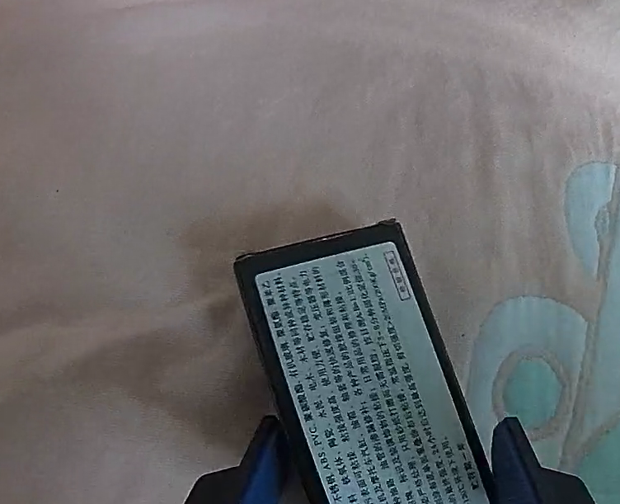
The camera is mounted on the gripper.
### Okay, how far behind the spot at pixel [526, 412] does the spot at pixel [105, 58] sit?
approximately 1.5 inches

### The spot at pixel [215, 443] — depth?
approximately 4.8 inches

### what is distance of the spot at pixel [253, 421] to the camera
approximately 4.9 inches

